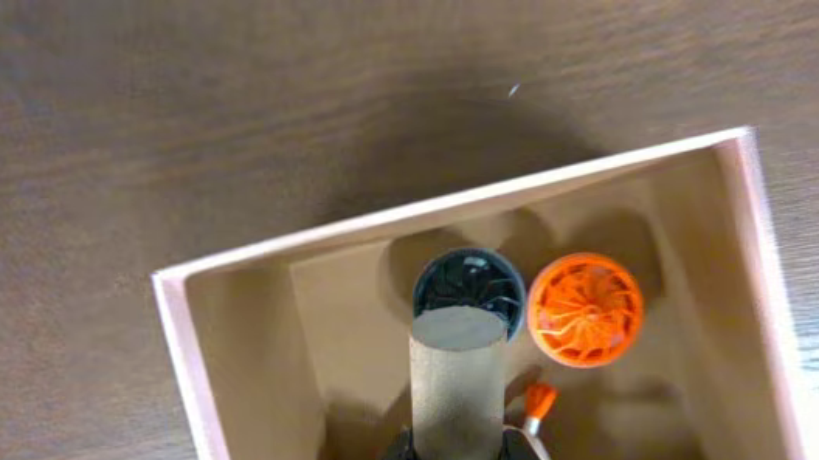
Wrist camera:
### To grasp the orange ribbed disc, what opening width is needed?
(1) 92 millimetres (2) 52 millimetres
(2) 52 millimetres

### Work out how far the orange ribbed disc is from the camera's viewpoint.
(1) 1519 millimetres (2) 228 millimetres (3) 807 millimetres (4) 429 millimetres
(2) 228 millimetres

